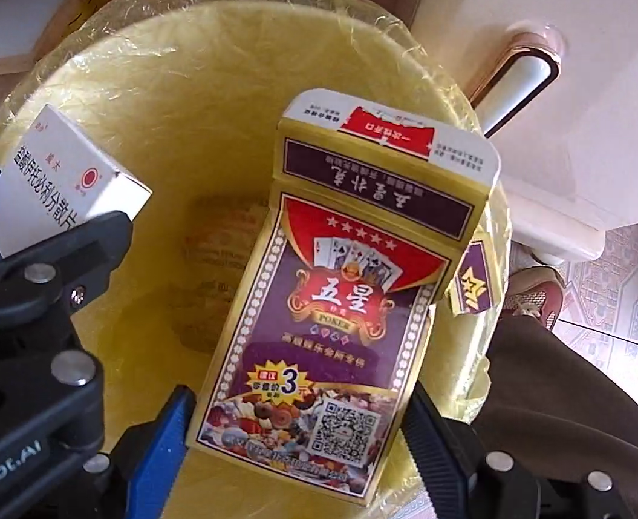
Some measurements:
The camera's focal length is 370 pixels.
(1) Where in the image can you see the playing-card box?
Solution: column 349, row 295
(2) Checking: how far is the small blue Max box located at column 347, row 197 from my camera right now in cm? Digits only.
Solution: No small blue Max box in view.
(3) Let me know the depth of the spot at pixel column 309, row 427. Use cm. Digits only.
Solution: 9.8
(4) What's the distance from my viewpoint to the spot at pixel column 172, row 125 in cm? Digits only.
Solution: 22.0
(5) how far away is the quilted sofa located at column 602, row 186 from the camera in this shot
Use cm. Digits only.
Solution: Can't see any quilted sofa.
